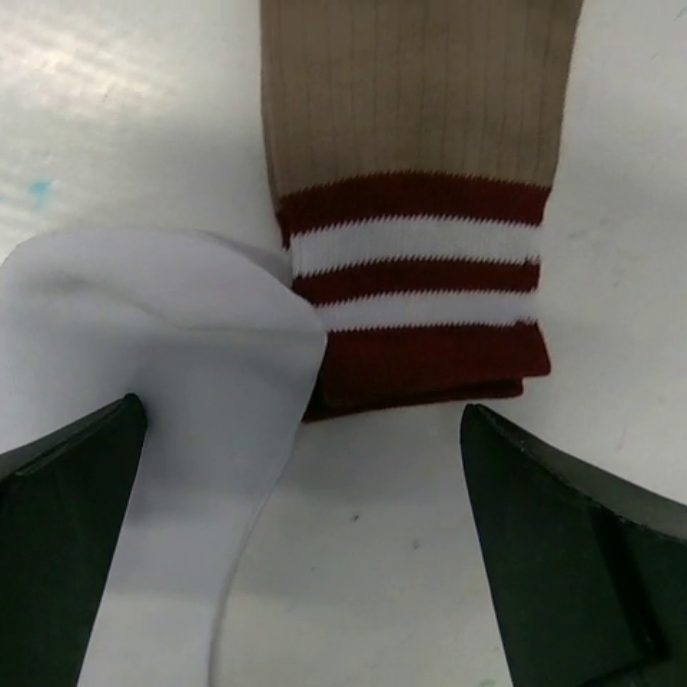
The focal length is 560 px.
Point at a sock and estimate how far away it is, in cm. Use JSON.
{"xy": [415, 113], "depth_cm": 13.7}
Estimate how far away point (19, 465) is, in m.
0.095
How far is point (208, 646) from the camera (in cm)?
18.3
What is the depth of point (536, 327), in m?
0.166
